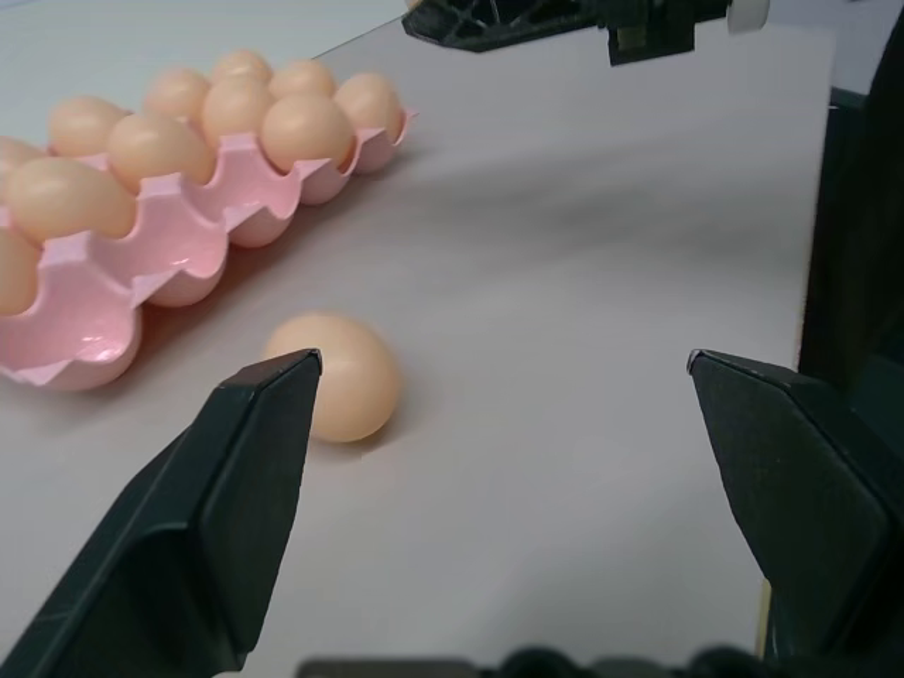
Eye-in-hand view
Operator: Reading the photo right to left like a line of Arabic text, do you come to the pink moulded egg carton seen at (x=74, y=342) before or after the photo's centre?
Robot: After
Operator: If the corner egg seen at (x=305, y=127) tows the smooth tan egg seen at (x=58, y=197) behind it, which way is the pair heading in the image, right or left?
Robot: Right
Operator: Splitting the image with a vertical line between the corner egg seen at (x=305, y=127) and the smooth tan egg seen at (x=58, y=197), is the corner egg seen at (x=305, y=127) in the left or right part?
Robot: Right
Operator: Suppose two grippers wait at opposite side edges of the image. Which one, left or right, has the longer reach to the pink moulded egg carton seen at (x=74, y=342)?
Robot: Right
